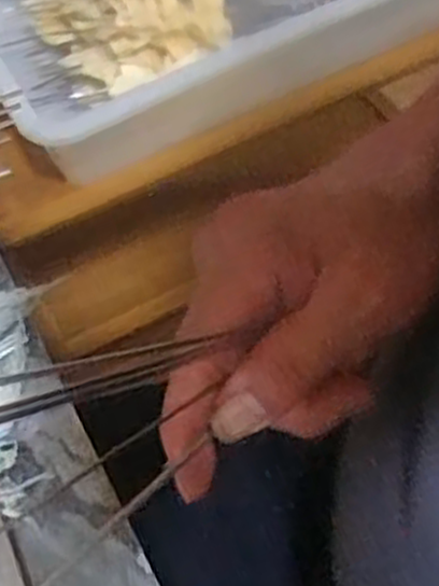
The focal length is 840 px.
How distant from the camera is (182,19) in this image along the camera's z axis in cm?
62.9

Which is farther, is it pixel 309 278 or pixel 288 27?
pixel 288 27

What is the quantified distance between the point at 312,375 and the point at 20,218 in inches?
13.02

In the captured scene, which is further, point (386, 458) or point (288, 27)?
point (288, 27)

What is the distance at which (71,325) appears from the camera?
0.738 metres

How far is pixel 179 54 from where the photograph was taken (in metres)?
0.628

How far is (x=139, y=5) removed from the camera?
2.046 ft

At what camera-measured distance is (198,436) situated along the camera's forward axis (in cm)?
29.6

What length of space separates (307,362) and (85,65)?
0.402 metres

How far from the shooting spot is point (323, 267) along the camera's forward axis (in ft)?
0.966

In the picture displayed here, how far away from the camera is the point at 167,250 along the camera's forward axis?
77.3 cm

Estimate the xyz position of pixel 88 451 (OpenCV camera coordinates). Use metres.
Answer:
(-0.051, 0.062, 0.335)

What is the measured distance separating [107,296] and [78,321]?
0.115 ft

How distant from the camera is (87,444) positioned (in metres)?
0.337

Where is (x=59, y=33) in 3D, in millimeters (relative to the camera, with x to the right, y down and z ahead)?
(-124, -201, 640)

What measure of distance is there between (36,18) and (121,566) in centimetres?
49.0

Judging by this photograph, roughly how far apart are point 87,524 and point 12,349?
0.078 meters

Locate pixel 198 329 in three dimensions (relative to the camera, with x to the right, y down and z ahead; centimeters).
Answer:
(-0.7, 1.2, 29.9)

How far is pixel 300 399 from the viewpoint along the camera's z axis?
0.300 m

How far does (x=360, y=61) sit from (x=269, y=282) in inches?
16.13
